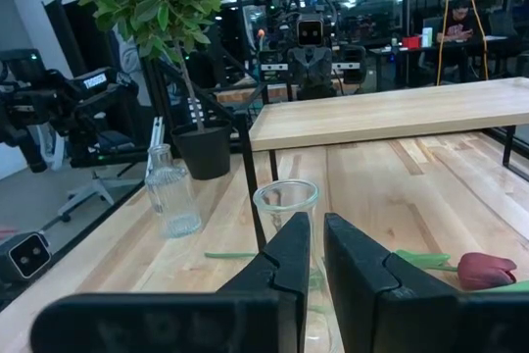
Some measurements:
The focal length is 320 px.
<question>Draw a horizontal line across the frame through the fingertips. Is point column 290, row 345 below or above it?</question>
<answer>Below.</answer>
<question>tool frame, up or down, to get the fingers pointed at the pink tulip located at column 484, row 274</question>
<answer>Down.</answer>
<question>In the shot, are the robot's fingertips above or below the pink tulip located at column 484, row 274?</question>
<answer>Above.</answer>
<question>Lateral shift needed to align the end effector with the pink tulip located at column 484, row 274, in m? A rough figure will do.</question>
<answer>0.16 meters right.</answer>
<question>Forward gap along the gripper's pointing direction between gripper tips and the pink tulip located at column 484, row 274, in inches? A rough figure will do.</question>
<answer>Approx. 5 inches.</answer>
